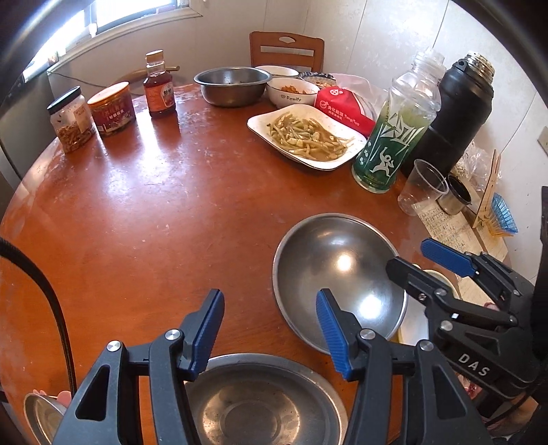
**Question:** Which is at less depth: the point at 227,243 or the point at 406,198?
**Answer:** The point at 227,243

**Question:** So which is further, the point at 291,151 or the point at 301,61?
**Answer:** The point at 301,61

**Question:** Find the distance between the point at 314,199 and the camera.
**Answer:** 26.6 cm

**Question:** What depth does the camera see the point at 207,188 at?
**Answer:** 25.7 cm

